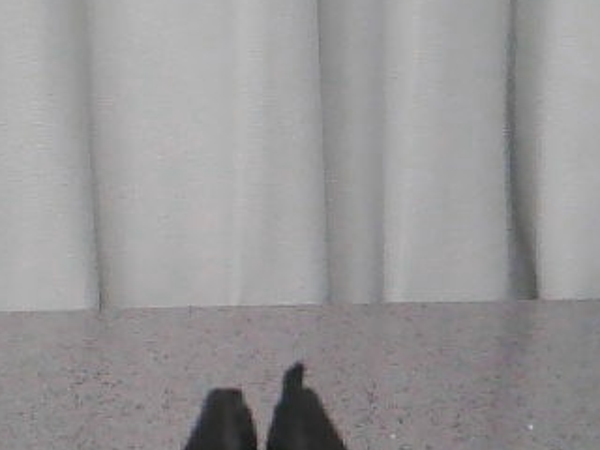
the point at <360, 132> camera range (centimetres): 64.6
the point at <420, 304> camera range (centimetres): 65.1
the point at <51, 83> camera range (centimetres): 57.9
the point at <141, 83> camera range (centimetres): 61.9
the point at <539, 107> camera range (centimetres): 65.6
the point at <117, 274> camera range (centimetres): 65.2
